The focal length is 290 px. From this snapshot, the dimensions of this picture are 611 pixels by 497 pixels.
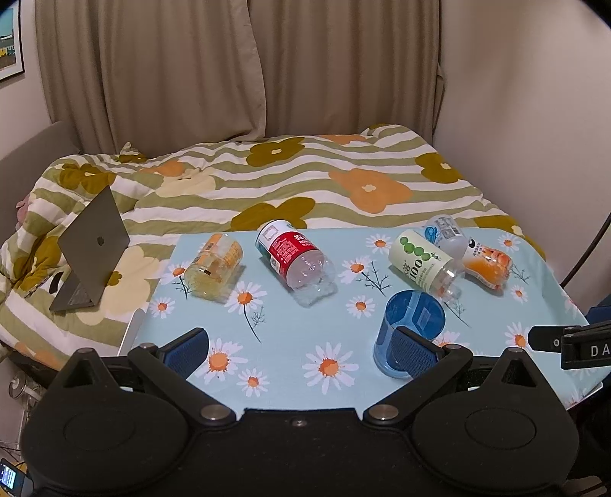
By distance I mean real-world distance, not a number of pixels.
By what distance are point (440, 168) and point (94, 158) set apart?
1.577 m

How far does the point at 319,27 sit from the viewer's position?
1.020 m

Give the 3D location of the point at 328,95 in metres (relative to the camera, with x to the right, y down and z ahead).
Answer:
(0.153, -0.895, 1.304)

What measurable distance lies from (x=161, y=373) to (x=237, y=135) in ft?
4.809

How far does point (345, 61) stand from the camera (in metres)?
1.166

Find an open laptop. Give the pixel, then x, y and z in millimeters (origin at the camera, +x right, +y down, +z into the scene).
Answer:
(90,250), at (-531, -36, 582)

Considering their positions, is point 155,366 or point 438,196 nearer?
point 155,366

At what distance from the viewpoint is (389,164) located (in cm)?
108.3

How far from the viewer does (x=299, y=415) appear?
61mm

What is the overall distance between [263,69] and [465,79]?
3.158ft

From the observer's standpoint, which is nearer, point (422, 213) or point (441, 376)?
point (441, 376)

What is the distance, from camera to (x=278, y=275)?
42.0 centimetres

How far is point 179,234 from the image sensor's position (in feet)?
2.697

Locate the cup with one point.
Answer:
(411, 321)

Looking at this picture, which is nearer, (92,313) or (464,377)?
(464,377)

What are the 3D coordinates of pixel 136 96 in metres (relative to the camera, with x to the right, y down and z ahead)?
(-0.883, -0.916, 1.160)

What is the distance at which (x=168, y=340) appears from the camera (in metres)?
0.339

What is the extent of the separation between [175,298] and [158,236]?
52.1cm

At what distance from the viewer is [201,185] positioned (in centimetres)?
98.9
